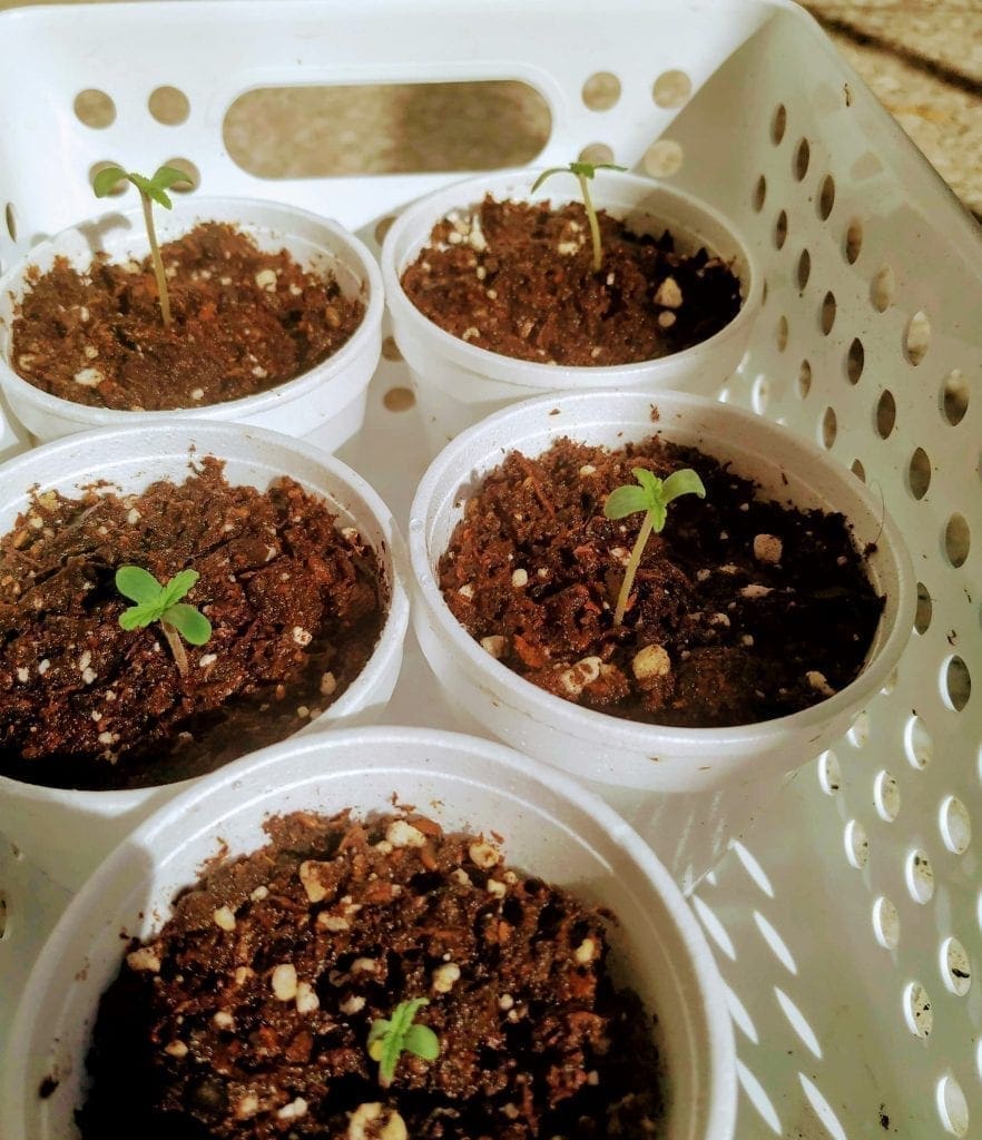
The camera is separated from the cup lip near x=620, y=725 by 20.6 centimetres.
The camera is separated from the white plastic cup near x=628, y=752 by 20.8 centimetres.
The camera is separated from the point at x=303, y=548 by 24.1 centimetres.
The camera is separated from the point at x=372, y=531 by 23.7 centimetres.
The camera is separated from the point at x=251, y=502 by 24.9 centimetres.
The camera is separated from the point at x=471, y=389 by 27.0 centimetres.
